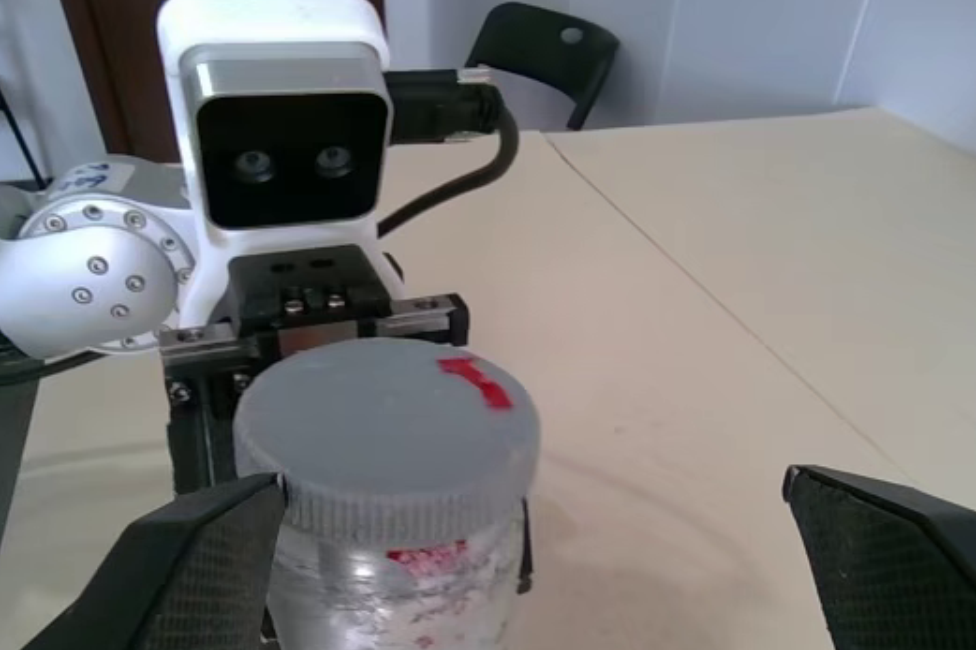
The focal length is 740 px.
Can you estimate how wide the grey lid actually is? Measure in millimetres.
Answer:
around 47mm
